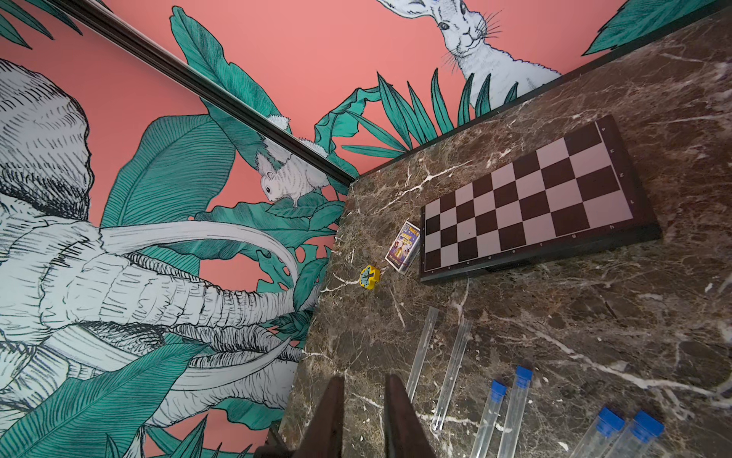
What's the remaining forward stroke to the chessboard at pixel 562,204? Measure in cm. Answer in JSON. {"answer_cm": 22.6}
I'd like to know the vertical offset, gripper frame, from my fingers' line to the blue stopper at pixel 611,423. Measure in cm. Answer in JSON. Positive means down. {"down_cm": 15.5}
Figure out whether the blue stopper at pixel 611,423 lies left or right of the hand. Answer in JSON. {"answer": "right"}
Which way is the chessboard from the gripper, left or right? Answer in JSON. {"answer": "right"}
